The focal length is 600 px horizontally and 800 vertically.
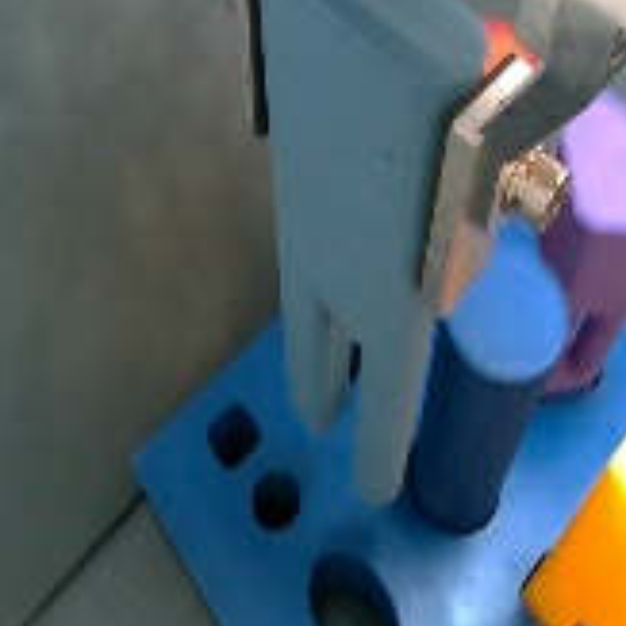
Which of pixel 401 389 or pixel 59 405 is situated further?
pixel 59 405

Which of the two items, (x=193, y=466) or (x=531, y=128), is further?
(x=193, y=466)

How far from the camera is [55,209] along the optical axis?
29.7cm

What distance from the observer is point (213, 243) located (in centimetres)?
34.2

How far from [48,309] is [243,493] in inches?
4.70

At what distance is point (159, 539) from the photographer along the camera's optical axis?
320 millimetres

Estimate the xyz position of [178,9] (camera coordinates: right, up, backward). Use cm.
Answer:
(-7.3, 12.4, -32.7)

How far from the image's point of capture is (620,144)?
229mm

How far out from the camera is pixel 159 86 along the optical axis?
12.69 inches

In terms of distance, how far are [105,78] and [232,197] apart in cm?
8.2

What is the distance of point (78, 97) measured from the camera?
30.1 cm

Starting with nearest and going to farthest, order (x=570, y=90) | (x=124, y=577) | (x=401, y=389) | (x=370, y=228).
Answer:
(x=570, y=90), (x=370, y=228), (x=401, y=389), (x=124, y=577)

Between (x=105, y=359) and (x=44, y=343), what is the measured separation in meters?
0.030

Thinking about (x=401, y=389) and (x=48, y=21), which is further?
(x=48, y=21)

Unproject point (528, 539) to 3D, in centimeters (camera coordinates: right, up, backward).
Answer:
(9.5, -7.5, -26.5)

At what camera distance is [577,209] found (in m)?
0.217

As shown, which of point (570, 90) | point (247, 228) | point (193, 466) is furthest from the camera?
point (247, 228)

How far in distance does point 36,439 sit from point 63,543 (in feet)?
0.140

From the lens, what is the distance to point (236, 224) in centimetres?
34.9

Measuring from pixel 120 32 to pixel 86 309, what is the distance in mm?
109

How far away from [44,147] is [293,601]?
0.656ft

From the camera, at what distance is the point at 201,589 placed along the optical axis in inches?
10.20

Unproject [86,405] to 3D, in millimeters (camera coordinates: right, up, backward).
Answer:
(-116, -35, -309)
